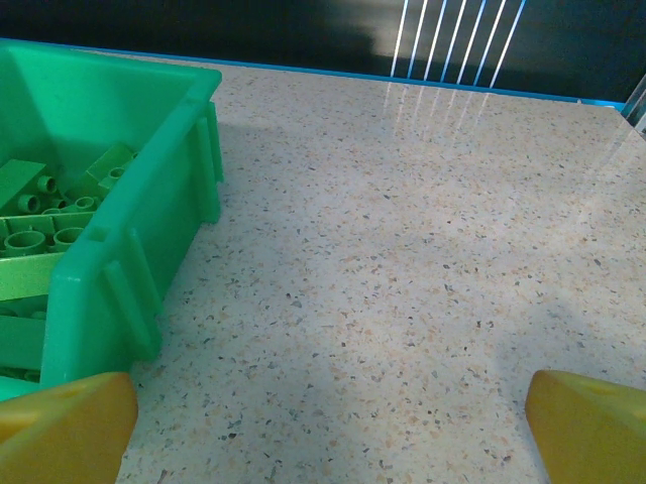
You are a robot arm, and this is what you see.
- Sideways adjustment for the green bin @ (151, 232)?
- Left 7cm
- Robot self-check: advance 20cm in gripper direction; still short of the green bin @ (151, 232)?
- No
